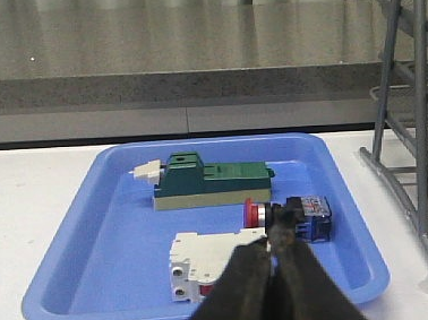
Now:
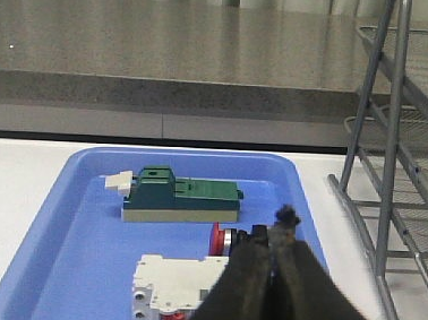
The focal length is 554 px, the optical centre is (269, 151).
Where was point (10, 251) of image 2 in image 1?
[46, 247]
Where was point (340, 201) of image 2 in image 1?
[374, 172]
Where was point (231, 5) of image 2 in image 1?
[245, 3]
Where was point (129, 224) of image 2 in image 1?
[162, 211]
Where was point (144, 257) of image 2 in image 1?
[178, 235]
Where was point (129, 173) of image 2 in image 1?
[157, 162]
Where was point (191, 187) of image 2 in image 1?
[221, 169]
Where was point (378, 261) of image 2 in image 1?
[421, 220]
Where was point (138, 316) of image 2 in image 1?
[178, 293]
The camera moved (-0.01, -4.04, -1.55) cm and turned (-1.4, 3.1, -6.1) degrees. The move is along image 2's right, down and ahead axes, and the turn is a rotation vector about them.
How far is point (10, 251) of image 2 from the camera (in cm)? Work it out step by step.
Same point in image 1: (46, 247)
Lens distortion: small
Without the rotation = (46, 247) rotated by (1.4, -3.1, 6.1) degrees = (3, 209)
Shift in y = 209 - 251 = -42 px
Pixels from centre = 209 - 151 = 58 px
Depth = (focal length * move down - pixels from centre * move ahead) / shift = (554 * (-4.04) - 58 * (-1.55)) / (-42) = (-2238.16 - (-89.9)) / (-42) = -2148.26 / (-42) = 51.1 cm
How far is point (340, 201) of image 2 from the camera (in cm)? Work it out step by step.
Same point in image 1: (374, 172)
Lens distortion: small
Without the rotation = (374, 172) rotated by (1.4, -3.1, 6.1) degrees = (341, 168)
Shift in y = 168 - 201 = -33 px
Pixels from centre = 168 - 151 = 17 px
Depth = (focal length * move down - pixels from centre * move ahead) / shift = (554 * (-4.04) - 17 * (-1.55)) / (-33) = (-2238.16 - (-26.35)) / (-33) = -2211.81 / (-33) = 67.0 cm
